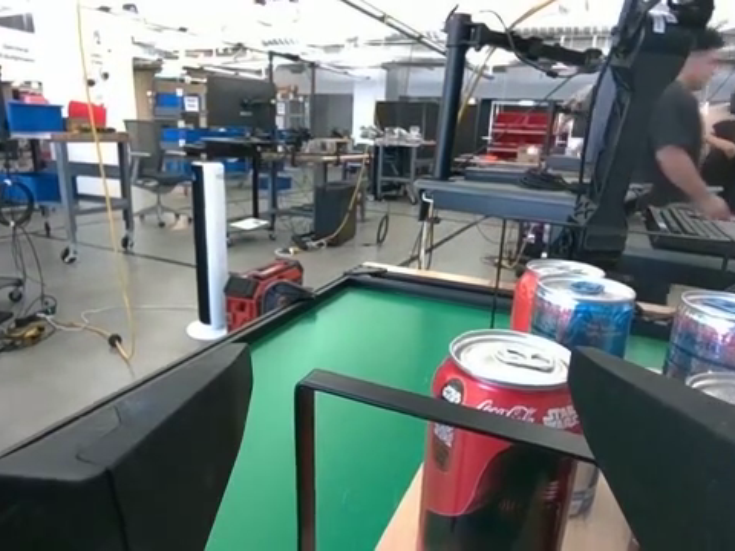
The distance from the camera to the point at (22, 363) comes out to 2.04 meters.
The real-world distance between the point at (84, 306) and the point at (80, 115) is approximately 1.84 meters.
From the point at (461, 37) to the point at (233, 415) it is 1.19 meters.
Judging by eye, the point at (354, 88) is 4.83 meters from the camera.
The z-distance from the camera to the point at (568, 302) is 0.25 meters.
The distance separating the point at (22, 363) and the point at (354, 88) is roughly 3.78 meters.
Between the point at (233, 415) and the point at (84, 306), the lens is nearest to the point at (233, 415).
